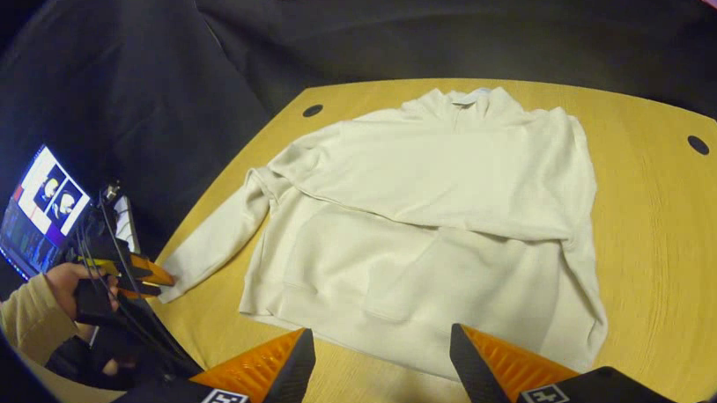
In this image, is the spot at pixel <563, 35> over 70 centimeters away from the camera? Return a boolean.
False
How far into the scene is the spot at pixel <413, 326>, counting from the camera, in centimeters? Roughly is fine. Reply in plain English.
Approximately 25 centimeters.
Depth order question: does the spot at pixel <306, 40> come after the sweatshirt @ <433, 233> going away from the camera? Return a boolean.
True
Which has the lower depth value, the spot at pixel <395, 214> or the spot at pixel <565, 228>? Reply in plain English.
I'd say the spot at pixel <565, 228>.
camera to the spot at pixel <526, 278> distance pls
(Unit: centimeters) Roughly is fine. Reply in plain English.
It's 24 centimeters away.
